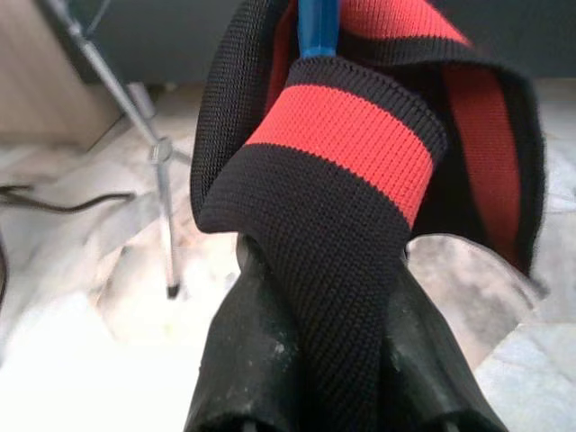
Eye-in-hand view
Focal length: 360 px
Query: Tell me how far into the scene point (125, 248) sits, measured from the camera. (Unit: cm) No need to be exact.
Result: Estimated at 103 cm.
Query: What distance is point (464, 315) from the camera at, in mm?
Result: Approximately 786 mm.
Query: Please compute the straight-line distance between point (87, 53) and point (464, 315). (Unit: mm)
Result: Roughly 924 mm in a straight line.
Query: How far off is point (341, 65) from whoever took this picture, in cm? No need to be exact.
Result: It's about 7 cm away.
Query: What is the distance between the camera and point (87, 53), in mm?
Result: About 661 mm from the camera.
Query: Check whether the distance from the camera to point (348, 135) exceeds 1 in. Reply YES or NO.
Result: YES
